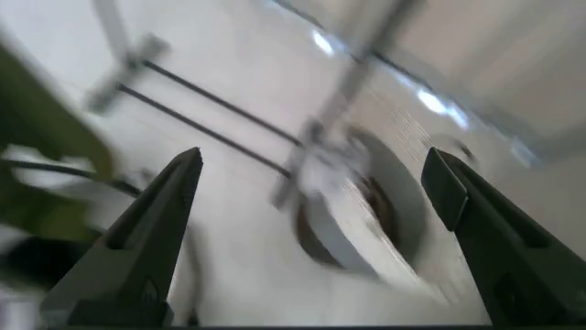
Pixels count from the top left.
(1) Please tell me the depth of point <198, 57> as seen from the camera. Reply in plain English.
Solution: Roughly 49.6 inches.
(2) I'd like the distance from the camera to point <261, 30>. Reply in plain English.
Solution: I'd say 55.4 inches.
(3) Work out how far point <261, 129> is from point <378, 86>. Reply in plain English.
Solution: The distance is about 25.6 inches.
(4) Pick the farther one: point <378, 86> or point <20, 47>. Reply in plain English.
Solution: Point <378, 86>, by depth.
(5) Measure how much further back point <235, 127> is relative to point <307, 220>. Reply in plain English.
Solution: It's 8.3 inches farther away.
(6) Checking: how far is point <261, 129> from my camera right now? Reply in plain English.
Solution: Around 47.1 inches.
